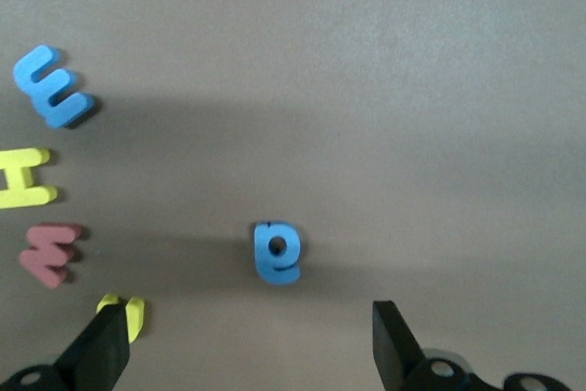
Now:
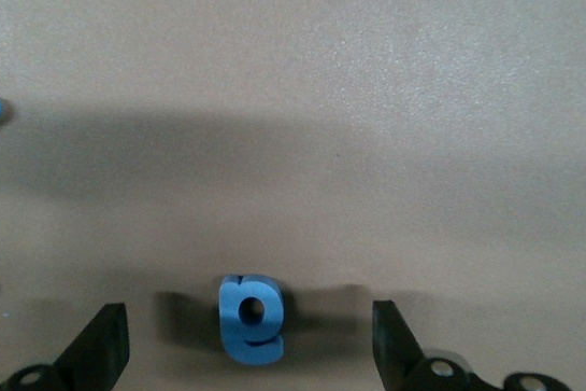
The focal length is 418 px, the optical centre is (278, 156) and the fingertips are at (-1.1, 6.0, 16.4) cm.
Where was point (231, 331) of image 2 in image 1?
[262, 261]
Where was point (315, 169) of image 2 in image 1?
[322, 144]
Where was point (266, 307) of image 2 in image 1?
[288, 244]
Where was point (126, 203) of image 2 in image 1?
[183, 170]
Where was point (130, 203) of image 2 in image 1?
[187, 170]
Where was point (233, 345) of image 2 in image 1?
[264, 270]
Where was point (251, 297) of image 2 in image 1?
[277, 236]
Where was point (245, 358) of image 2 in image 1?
[273, 279]
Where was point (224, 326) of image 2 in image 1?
[257, 258]
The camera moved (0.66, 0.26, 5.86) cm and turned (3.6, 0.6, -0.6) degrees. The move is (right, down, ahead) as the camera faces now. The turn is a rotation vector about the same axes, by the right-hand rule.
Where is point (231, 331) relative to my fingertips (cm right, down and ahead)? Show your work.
Same point in image 1: (262, 261)
Lens distortion: small
With the camera's turn undone = (262, 261) rotated by (-3.6, -0.6, 0.6) degrees = (256, 289)
Shift in y = 289 − 331 = -42 px
Pixels from centre = 289 − 156 = 133 px
Depth = (focal length × move down − pixels from centre × move ahead) ÷ shift = (418 × 0.26 − 133 × 5.86) ÷ (-42) = (108.68 − 779.38) ÷ (-42) = -670.7 ÷ (-42) = 16.0 cm
Right of the camera = (x − centre x) × depth ÷ focal length = (231 − 278) × 16.0 ÷ 418 = -1.8 cm
Down from the camera = (y − centre y) × depth ÷ focal length = (331 − 156) × 16.0 ÷ 418 = 6.7 cm
Offset = (right, down, depth) − fingertips = (-1.8, 6.7, 16.0) − (-1.1, 6.0, 16.4) = (-0.7, 0.7, -0.4) cm
Would closing now pinch that exact spot? yes
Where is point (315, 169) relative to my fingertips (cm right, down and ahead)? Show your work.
Same point in image 1: (322, 144)
Lens distortion: small
With the camera's turn undone = (322, 144) rotated by (-3.6, -0.6, 0.6) degrees = (318, 171)
Shift in x = 318 − 315 = 3 px, too small to triangulate
Depth by eye ≈ 15.4 cm
Right of the camera = (x − centre x) × depth ÷ focal length = (315 − 278) × 15.4 ÷ 418 = 1.4 cm
Down from the camera = (y − centre y) × depth ÷ focal length = (169 − 156) × 15.4 ÷ 418 = 0.5 cm
Offset = (right, down, depth) − fingertips = (1.4, 0.5, 15.4) − (-1.1, 6.0, 16.4) = (2.5, -5.5, -1.0) cm
Would closing now pinch that exact spot? no
